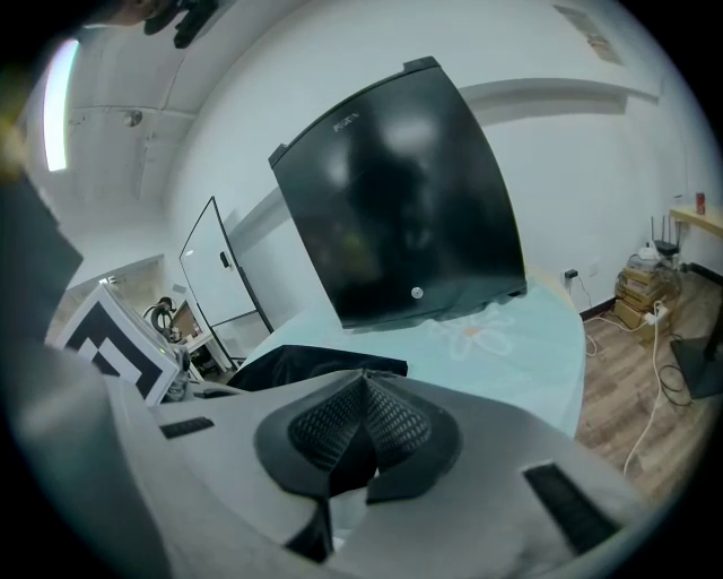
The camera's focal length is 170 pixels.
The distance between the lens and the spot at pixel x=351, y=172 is 26.9 cm.
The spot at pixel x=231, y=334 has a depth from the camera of 196.2 cm.
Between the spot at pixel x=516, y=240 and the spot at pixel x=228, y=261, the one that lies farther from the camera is the spot at pixel x=228, y=261.
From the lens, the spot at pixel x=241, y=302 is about 111.9 cm away.
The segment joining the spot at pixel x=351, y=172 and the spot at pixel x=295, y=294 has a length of 120.8 cm.
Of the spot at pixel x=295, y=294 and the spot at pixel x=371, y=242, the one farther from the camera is the spot at pixel x=295, y=294.
